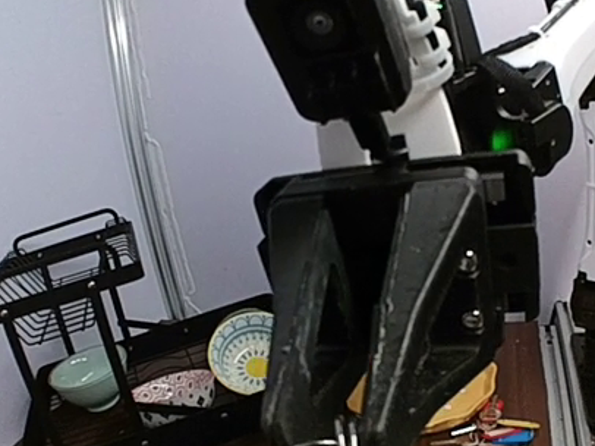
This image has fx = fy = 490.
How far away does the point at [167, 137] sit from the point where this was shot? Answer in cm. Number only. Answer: 90.8
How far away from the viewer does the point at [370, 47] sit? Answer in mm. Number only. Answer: 124
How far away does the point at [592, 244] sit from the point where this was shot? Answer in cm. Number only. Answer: 45.4
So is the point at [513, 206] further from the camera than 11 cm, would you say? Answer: yes
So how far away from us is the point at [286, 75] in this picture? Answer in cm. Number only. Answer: 13.7
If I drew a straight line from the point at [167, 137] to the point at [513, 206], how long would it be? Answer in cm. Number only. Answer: 83.6
